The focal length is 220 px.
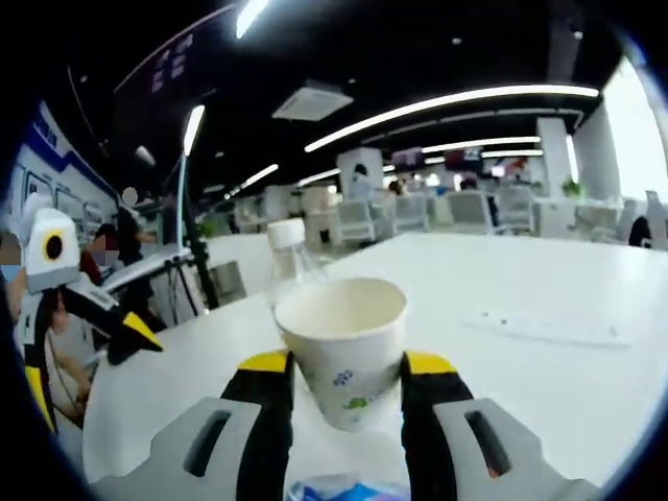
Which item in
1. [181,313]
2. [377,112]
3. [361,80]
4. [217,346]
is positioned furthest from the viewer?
[377,112]

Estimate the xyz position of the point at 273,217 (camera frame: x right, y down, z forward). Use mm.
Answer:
(-1632, -851, 4912)

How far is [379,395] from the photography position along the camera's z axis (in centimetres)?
9.4

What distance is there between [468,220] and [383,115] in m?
2.920

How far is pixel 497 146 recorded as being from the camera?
416.8 cm

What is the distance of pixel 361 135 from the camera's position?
5.130 metres

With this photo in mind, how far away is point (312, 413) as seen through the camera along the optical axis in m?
0.173

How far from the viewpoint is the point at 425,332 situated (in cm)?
27.8

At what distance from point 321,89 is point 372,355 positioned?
10.320 feet

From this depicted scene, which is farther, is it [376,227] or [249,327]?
[376,227]

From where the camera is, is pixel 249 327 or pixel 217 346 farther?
pixel 249 327

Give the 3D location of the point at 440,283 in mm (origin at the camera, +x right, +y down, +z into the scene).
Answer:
(195, 59, 417)

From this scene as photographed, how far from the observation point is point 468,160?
2.563 meters

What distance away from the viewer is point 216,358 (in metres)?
0.269

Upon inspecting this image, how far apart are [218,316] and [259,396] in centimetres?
43.5

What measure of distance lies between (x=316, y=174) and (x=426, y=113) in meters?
3.076

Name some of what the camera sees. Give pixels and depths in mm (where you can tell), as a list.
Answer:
- cup (344, 350): 81 mm
- thin white strip (548, 331)
- bottle (286, 251): 178 mm

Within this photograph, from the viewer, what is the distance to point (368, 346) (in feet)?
0.267
